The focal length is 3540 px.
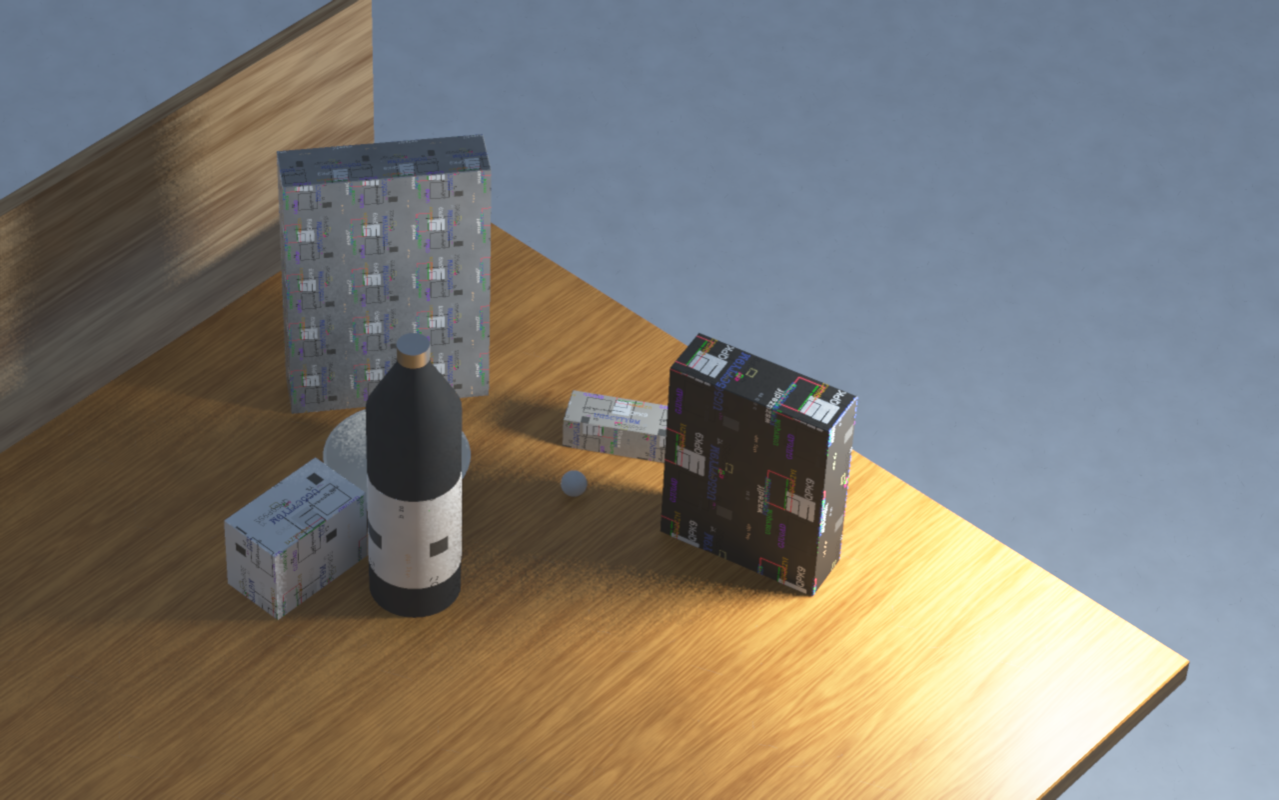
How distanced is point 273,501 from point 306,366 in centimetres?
21.5

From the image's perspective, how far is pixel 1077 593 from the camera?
341.4 cm

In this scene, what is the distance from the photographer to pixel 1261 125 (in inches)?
199.00

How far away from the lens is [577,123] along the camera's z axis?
500.0cm

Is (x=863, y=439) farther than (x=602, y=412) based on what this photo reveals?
Yes

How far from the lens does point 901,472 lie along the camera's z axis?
451.1 centimetres

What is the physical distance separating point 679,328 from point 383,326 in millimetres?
1238

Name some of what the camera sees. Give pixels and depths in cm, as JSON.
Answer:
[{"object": "box", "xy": [384, 264], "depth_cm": 344.0}]

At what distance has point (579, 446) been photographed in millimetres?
3530

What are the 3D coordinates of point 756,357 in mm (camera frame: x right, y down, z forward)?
(110, -40, 3317)

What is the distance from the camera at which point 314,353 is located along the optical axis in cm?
350.3

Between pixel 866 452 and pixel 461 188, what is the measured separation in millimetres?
1263

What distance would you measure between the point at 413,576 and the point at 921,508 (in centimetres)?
52.3

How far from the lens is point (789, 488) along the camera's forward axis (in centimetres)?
332.1

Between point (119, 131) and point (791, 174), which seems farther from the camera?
point (791, 174)

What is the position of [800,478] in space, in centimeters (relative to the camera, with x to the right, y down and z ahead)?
(15.1, 7.3, 330.5)

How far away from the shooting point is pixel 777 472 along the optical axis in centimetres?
331.6

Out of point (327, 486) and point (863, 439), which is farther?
point (863, 439)
